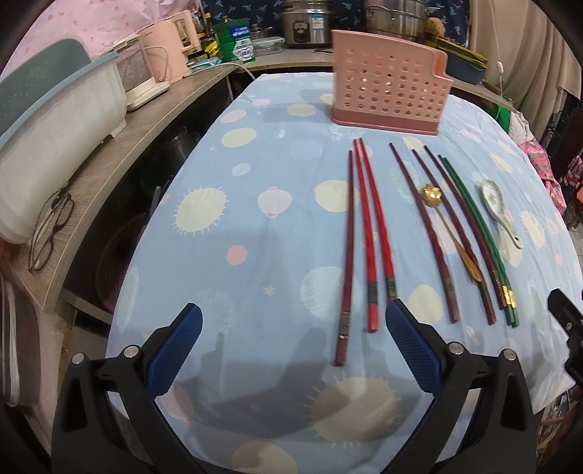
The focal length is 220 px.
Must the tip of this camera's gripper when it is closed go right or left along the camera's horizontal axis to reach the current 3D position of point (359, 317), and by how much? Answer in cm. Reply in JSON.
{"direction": "right", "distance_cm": 5.0}

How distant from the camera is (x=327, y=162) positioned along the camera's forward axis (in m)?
0.253

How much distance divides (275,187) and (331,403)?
20.7 cm

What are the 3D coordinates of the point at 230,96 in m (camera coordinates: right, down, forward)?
(-0.212, -0.483, 0.643)

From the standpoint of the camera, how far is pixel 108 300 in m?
0.402

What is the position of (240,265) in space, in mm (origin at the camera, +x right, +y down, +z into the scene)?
(-44, 25, 187)

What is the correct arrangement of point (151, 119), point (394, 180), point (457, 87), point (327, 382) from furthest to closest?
point (457, 87) > point (151, 119) > point (394, 180) > point (327, 382)

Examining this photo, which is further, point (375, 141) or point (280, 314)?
point (375, 141)

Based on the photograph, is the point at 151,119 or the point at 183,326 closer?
the point at 183,326

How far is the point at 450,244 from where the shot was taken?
7.08 inches

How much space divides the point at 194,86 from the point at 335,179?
1.465 feet

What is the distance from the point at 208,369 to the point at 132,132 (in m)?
0.410

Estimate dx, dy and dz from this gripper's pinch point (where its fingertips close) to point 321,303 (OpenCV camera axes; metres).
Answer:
(0.022, 0.016, 0.033)

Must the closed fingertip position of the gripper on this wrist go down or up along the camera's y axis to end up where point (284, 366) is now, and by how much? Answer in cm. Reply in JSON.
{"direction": "down", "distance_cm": 5.7}

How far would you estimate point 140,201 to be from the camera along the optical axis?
0.572 m

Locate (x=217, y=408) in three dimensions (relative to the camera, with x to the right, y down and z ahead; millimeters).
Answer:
(-55, 126, 121)

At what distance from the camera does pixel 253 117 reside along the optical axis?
1.095 feet

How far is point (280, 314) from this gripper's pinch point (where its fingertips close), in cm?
4.0

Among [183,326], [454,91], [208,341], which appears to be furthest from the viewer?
[454,91]

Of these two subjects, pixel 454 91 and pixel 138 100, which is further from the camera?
pixel 454 91

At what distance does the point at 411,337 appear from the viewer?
8.0cm

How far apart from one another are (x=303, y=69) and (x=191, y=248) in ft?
2.153

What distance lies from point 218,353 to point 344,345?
94 mm

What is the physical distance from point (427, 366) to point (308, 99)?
1.397 ft

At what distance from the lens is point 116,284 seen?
0.480 meters

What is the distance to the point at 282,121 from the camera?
31.7cm

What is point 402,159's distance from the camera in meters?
0.252
